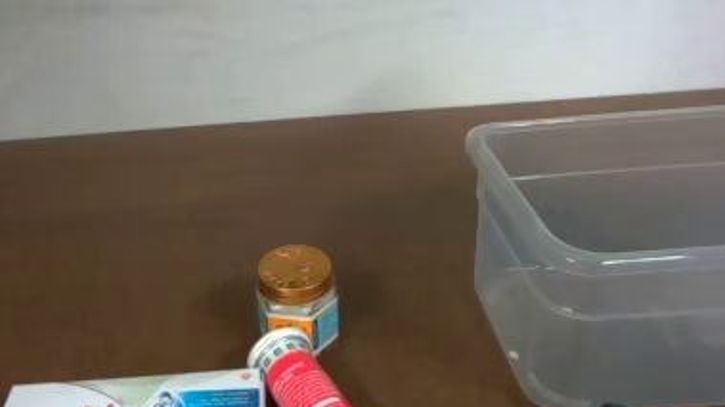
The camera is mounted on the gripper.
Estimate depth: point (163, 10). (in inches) It's about 22.0 inches away.
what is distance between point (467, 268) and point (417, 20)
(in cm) About 28.5 centimetres apart.
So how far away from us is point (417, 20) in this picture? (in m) Somewhere near 0.597 metres.
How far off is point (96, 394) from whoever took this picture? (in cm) Around 27.2 centimetres.
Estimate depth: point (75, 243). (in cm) It's about 43.2 centimetres away.
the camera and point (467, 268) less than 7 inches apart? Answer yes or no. no
